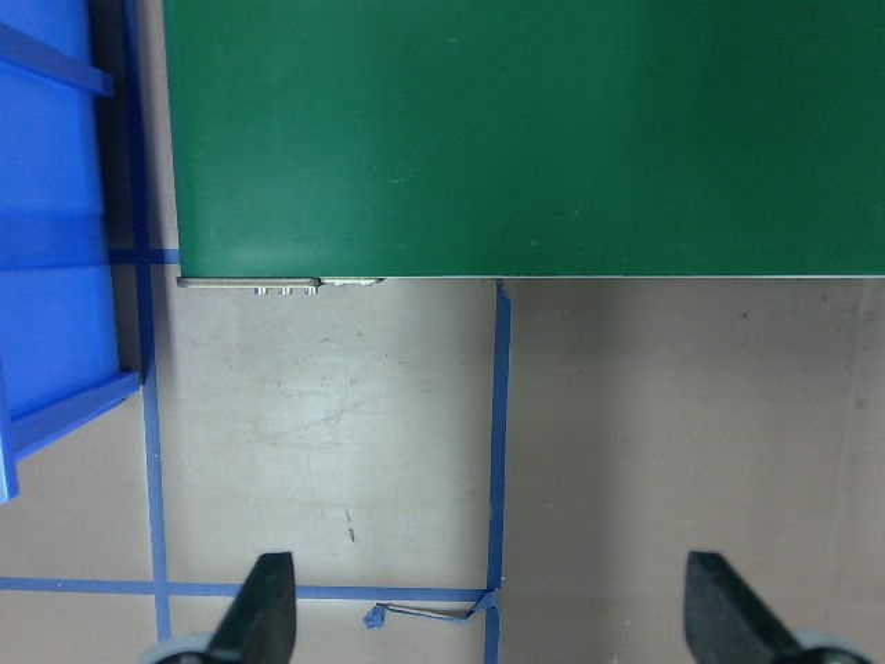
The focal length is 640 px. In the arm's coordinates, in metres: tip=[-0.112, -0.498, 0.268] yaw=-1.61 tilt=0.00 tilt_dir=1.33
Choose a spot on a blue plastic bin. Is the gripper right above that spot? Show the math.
Blue plastic bin: at (62, 379)
Where the gripper would land: (469, 373)
Error right in the image ≈ -0.234 m
Error up in the image ≈ 0.013 m
Image right, in the arm's axes = (cos(yaw), sin(yaw)) = (cos(-1.61), sin(-1.61)) = (-0.039, -0.999)
Image up, in the arm's axes = (-sin(yaw), cos(yaw)) = (0.999, -0.039)
Move = error right × image right + error up × image up = -0.234 × (-0.039, -0.999) + 0.013 × (0.999, -0.039) = (0.022, 0.233) m
Goal = tip + move = (-0.112, -0.498) + (0.022, 0.233) = (-0.090, -0.265) m
Distance to move = √(0.022² + 0.233²) = 0.234 m
Lined up (within 0.02 m)? 0.234 ≥ 0.02, so no
